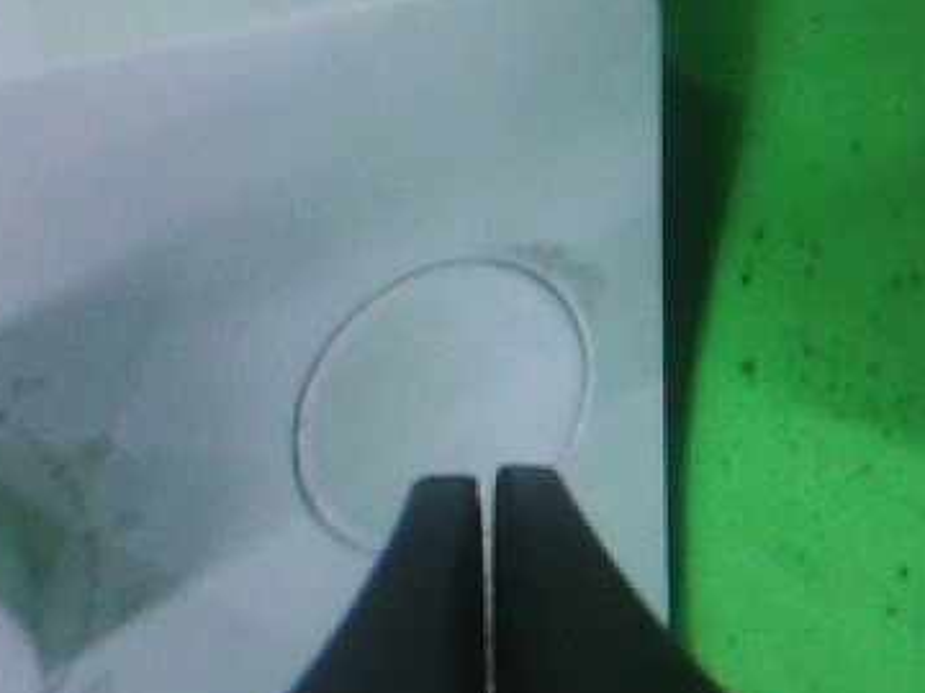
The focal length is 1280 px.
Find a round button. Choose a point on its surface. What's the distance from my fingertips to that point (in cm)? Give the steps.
Where the fingertips would meet: at (457, 565), depth ≈ 12.0 cm
Round button: at (440, 358), depth ≈ 14.0 cm
Forward = object depth - fingertip depth = 14.0 - 12.0 = 2.0 cm
Right of the fingertips ≈ -0.2 cm
Down from the fingertips ≈ -1.8 cm
Distance = √(forward² + right² + down²) = √(2.0² + (-0.2)² + (-1.8)²) = 2.7 cm
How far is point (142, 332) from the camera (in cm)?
12.5
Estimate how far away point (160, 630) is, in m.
0.14
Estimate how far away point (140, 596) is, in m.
0.14
